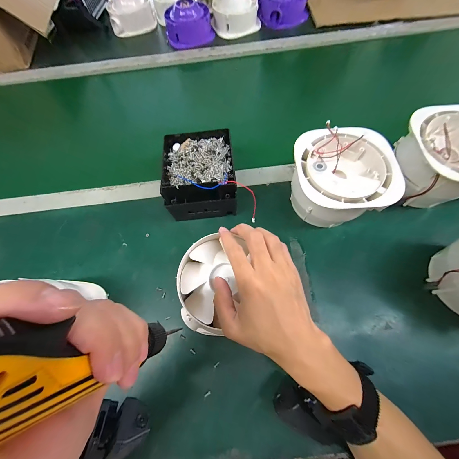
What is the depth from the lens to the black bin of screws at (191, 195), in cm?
37.4
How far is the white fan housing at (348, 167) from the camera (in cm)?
33.7
